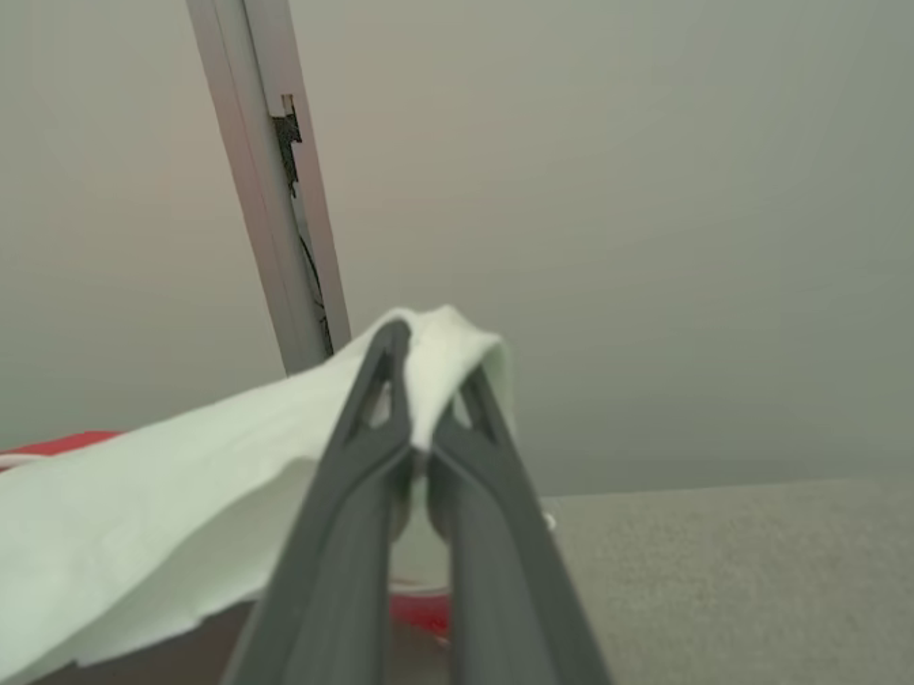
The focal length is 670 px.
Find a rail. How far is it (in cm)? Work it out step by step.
Location: (249, 98)
Opposite edges: (214, 100), (303, 81)
Size in pixels = sqrt((303 - 214)^2 + (100 - 81)^2) = 91 px
True size: about 6.7 cm
Depth = focal length * true size / size in pixels = 670 * 6.7 / 91 = 49.3 cm
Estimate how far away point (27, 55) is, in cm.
46.5
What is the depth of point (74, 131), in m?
0.49
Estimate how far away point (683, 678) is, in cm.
24.1
